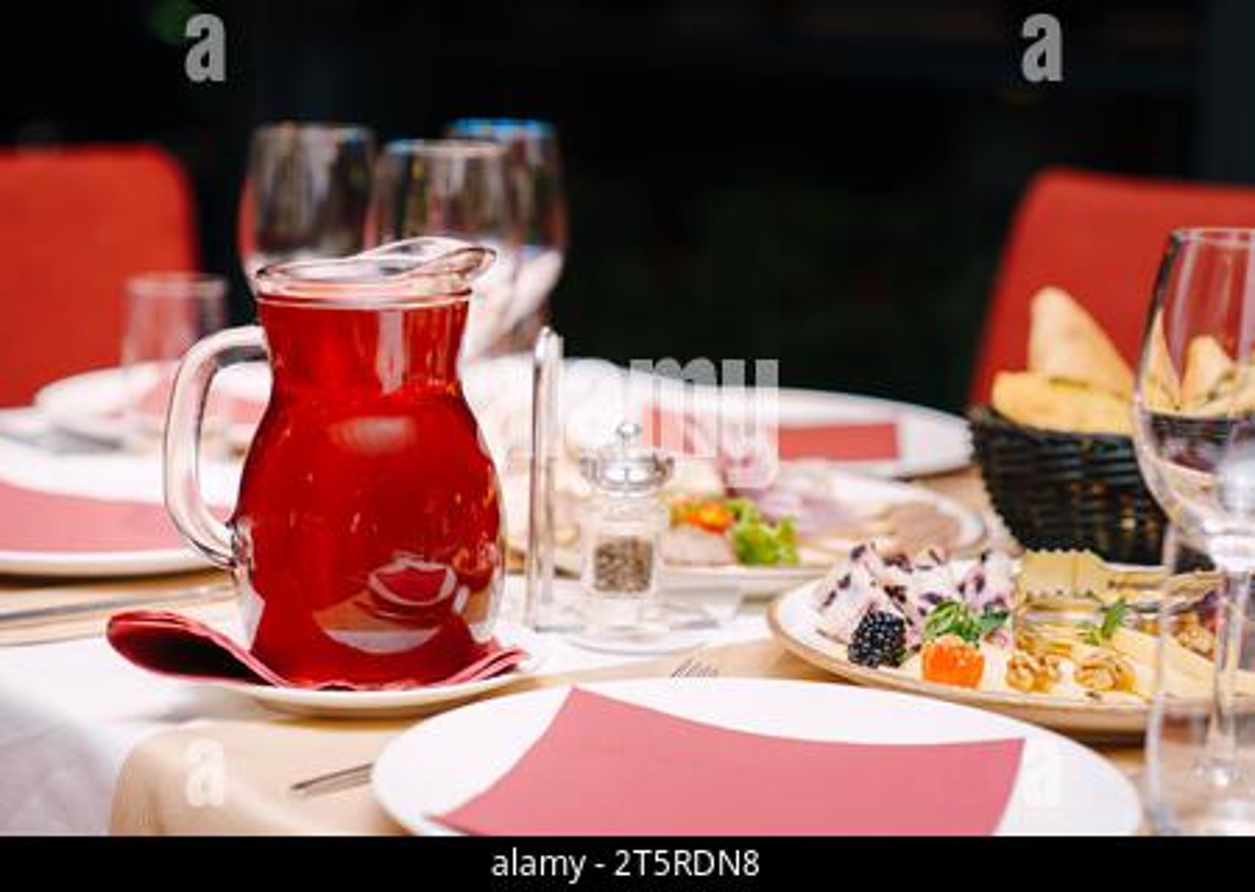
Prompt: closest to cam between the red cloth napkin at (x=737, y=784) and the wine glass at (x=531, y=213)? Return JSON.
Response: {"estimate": "red cloth napkin"}

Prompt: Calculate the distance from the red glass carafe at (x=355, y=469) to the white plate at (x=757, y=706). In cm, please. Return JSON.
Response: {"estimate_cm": 18}

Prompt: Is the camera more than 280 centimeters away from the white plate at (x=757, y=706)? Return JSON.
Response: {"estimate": false}

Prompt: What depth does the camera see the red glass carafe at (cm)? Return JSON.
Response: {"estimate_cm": 129}

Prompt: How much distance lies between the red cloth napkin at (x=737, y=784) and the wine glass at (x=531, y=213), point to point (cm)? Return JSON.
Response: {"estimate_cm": 73}

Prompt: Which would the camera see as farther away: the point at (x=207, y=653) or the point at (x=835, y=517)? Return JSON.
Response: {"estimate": "point at (x=835, y=517)"}

